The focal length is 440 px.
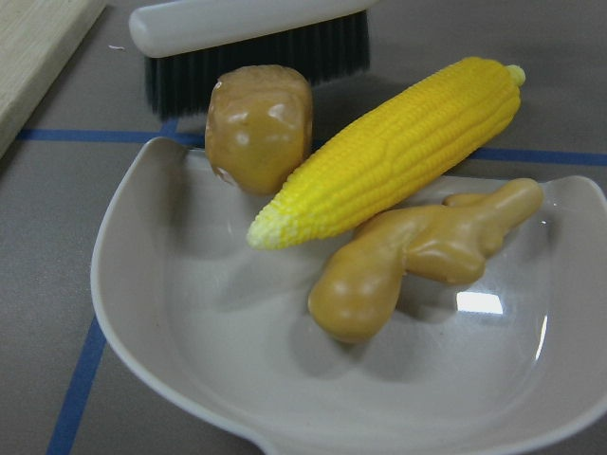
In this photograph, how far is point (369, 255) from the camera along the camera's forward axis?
0.19m

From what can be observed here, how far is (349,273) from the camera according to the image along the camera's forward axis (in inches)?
7.40

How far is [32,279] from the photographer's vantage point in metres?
0.23

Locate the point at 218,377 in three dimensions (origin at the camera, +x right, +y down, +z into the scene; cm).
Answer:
(-3.8, 6.6, 19.8)

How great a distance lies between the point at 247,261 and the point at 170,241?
0.145 feet

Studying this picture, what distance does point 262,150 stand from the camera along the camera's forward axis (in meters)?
0.20

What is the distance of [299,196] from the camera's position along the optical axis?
197 millimetres

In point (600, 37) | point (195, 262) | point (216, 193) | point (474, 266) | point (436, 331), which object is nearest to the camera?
point (474, 266)

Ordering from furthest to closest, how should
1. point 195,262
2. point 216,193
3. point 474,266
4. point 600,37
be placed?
1. point 600,37
2. point 216,193
3. point 195,262
4. point 474,266

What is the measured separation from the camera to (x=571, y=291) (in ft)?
0.70

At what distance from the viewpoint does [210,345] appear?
20.6cm

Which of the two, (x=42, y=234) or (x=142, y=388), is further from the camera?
(x=42, y=234)

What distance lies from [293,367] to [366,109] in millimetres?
176

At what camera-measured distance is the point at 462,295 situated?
218 millimetres

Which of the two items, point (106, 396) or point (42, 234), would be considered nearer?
point (106, 396)

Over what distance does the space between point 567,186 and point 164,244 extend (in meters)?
0.22

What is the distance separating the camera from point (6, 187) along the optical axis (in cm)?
26.1

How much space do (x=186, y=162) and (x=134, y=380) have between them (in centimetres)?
12.9

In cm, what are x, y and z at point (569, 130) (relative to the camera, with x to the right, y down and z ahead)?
(16.9, -6.4, 28.1)

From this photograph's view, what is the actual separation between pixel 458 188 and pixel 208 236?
14.3cm

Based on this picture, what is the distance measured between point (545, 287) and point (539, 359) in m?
0.04

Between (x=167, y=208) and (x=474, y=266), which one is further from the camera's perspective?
(x=167, y=208)

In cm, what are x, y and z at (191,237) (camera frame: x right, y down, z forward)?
(-6.1, 0.4, 23.9)
